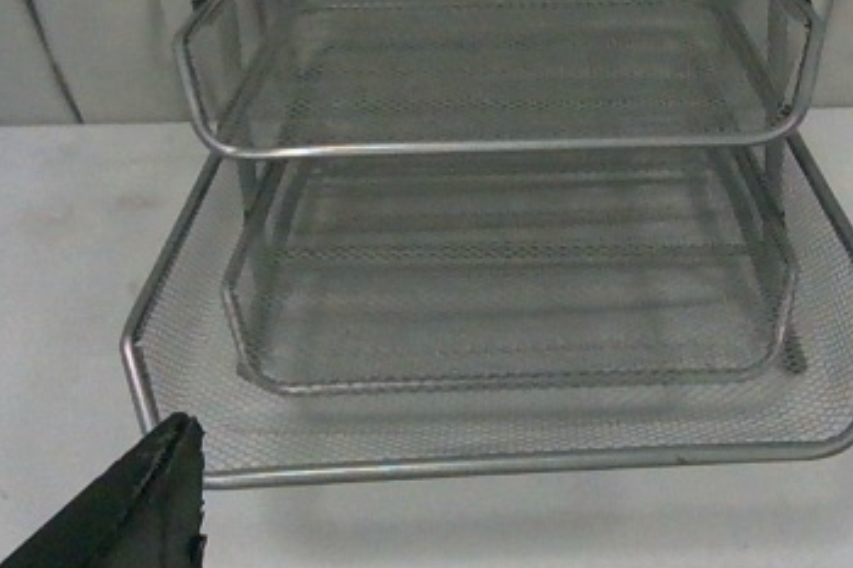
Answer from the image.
Give me the fingertip distance to the rack at [505, 137].
(A) 11.5 in (B) 19.6 in
-> A
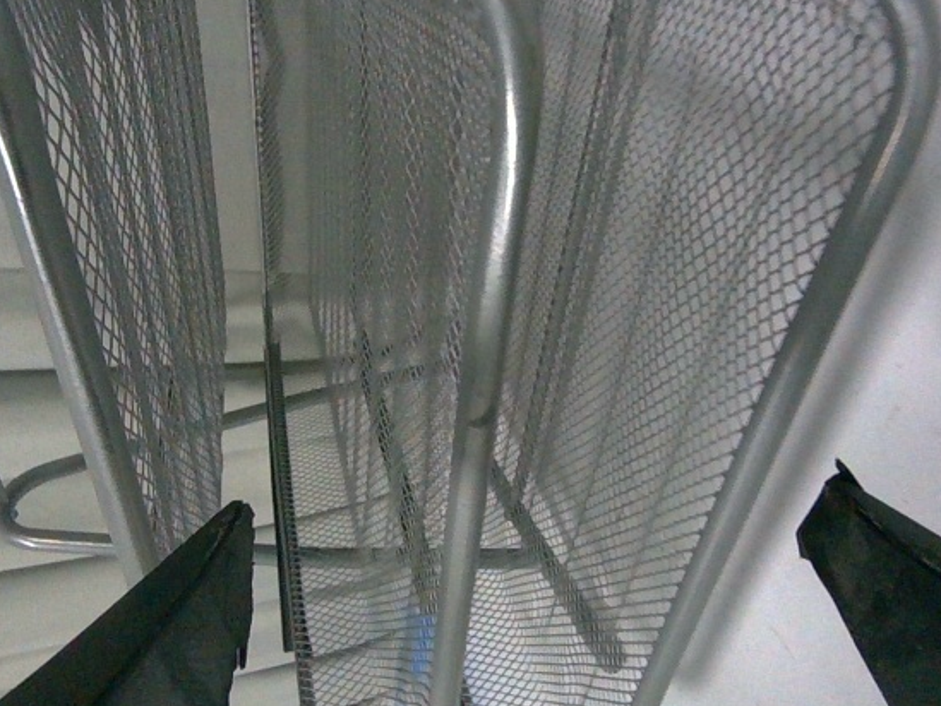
Give me the fingertip distance to the rack at [482, 275].
(A) 3.2 in (B) 1.4 in (C) 2.1 in (D) 4.9 in
-> B
